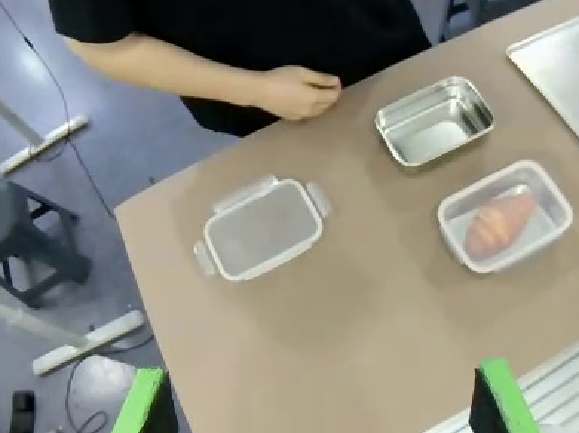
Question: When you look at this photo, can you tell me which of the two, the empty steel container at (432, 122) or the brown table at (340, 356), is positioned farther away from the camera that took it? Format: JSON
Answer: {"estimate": "empty steel container"}

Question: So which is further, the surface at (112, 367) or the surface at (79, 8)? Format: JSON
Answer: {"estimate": "surface at (112, 367)"}

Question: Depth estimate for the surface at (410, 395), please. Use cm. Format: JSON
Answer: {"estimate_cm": 74.0}

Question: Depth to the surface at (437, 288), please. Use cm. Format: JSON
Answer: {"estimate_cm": 79.7}

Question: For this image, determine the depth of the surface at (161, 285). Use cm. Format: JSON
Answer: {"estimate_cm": 89.9}

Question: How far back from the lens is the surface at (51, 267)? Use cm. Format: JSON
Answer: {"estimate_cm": 186.3}

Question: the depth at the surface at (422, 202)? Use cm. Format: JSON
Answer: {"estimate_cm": 86.0}

